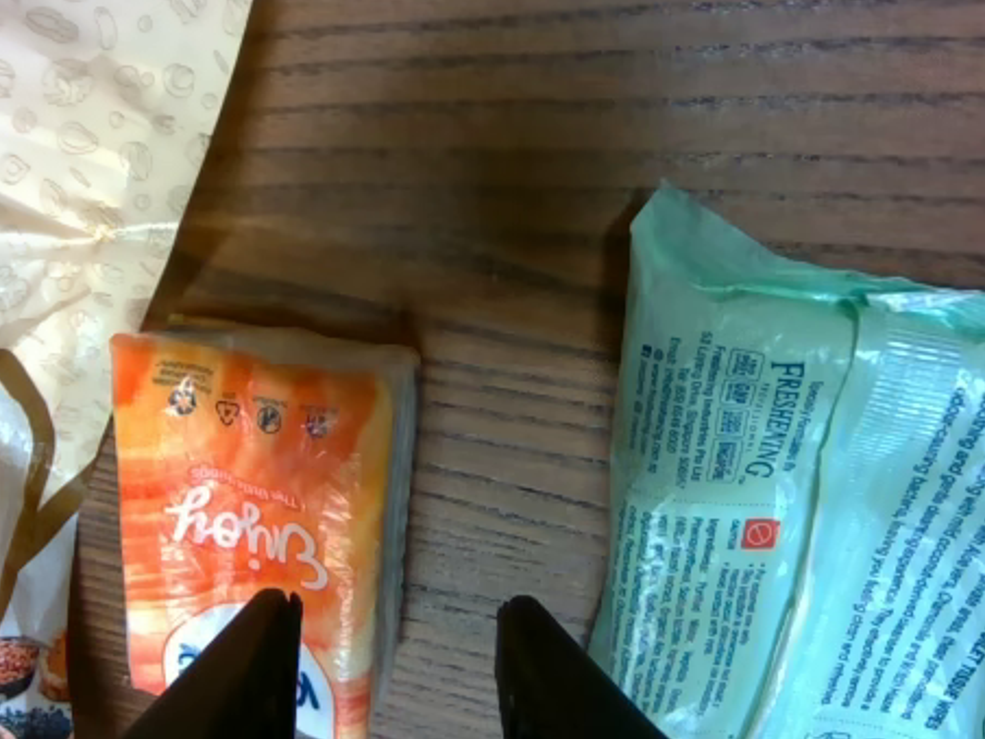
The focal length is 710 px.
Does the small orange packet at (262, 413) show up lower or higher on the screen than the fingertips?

higher

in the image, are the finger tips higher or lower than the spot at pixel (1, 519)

lower

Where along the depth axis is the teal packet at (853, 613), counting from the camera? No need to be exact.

0.11m

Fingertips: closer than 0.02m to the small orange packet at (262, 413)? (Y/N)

N

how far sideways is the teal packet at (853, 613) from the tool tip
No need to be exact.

0.07m to the right

